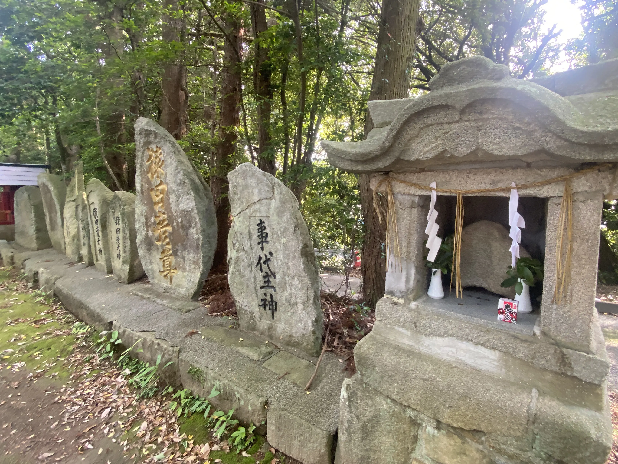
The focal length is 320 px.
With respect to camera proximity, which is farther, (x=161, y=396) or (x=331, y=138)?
(x=331, y=138)

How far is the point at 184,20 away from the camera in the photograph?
6.70 m

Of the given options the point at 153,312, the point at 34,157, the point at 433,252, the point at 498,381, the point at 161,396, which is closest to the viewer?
the point at 498,381

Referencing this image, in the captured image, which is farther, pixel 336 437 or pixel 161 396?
pixel 161 396

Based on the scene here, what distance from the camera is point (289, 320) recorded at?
134 inches

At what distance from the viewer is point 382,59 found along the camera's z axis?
4.07 metres

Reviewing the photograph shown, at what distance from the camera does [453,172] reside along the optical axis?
1.94m

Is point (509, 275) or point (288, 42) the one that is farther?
point (288, 42)

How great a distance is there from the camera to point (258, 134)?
19.6 feet

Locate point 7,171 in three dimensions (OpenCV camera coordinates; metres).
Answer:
(-8.70, -1.76, 10.05)

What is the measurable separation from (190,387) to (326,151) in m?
2.78

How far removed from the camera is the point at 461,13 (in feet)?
18.2

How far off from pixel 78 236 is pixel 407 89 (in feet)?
24.0

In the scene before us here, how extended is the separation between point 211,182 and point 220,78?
251 cm

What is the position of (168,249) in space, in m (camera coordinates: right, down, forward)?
(-2.01, 0.25, 4.84)

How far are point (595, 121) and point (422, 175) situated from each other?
914mm

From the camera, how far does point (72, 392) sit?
3826mm

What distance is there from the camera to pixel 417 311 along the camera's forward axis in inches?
84.1

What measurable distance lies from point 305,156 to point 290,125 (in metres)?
0.58

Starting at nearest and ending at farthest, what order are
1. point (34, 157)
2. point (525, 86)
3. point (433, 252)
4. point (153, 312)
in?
point (525, 86) < point (433, 252) < point (153, 312) < point (34, 157)

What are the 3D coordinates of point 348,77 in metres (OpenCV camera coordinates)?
(0.63, -2.42, 4.89)

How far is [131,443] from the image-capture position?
305cm

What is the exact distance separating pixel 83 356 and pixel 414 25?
6.12 meters
